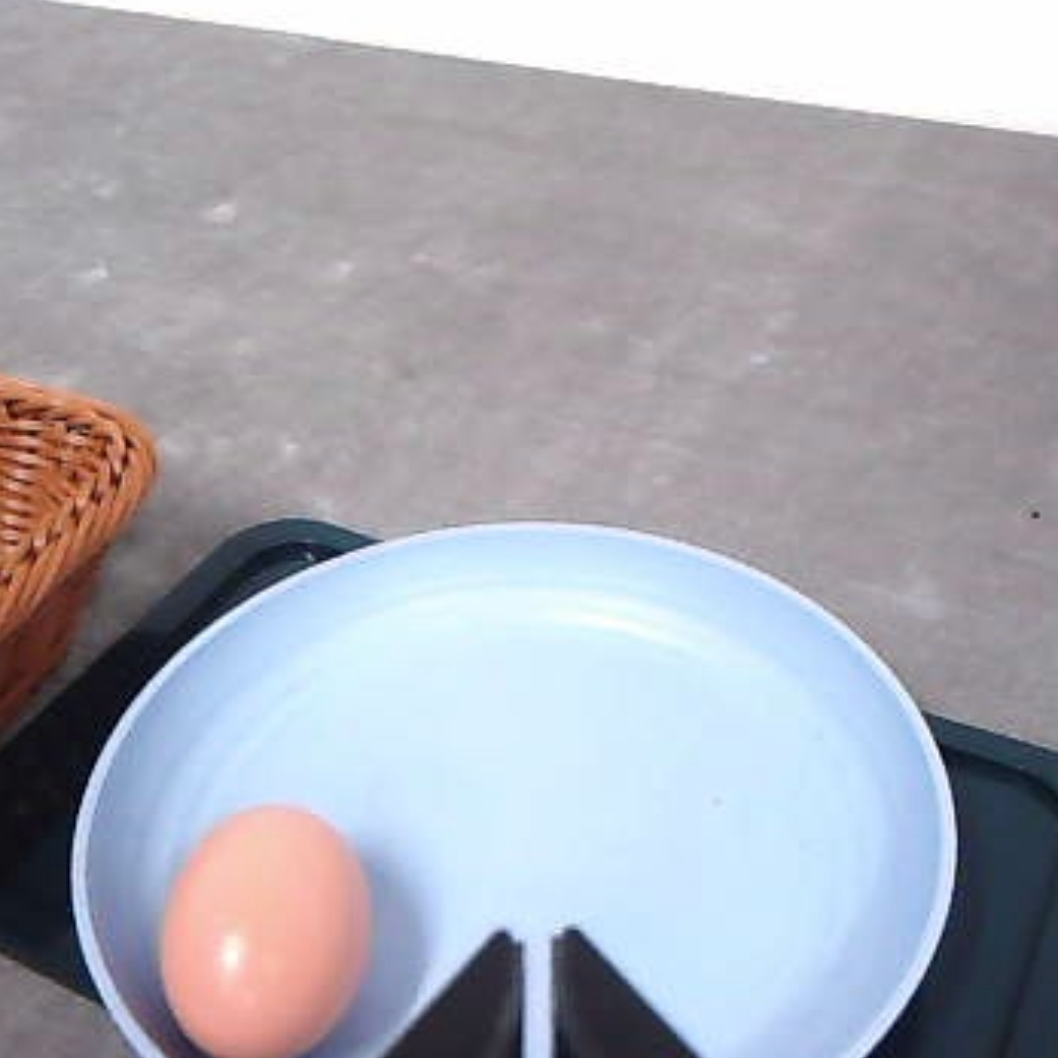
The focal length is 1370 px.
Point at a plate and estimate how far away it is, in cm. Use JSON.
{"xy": [556, 727], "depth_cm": 36.3}
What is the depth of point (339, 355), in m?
0.52
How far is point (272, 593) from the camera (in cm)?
37.0
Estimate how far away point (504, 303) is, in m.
0.55
